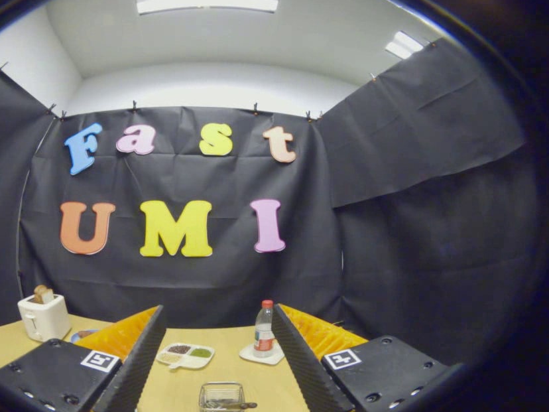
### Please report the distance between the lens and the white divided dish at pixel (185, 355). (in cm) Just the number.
44.5

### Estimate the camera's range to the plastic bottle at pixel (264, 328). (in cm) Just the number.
51.3

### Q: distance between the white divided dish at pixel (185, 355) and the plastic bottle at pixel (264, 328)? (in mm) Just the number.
266

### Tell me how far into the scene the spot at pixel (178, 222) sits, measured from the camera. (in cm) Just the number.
95.9

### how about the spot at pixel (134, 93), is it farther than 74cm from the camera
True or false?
True

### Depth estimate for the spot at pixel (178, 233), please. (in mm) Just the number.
942

